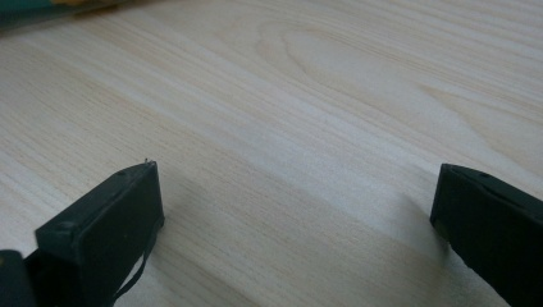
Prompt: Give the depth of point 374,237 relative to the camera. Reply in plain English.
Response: Roughly 9.4 cm from the viewpoint.

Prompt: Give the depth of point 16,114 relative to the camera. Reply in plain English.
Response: Roughly 11.9 cm from the viewpoint.

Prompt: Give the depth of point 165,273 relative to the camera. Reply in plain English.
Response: Roughly 9.0 cm from the viewpoint.

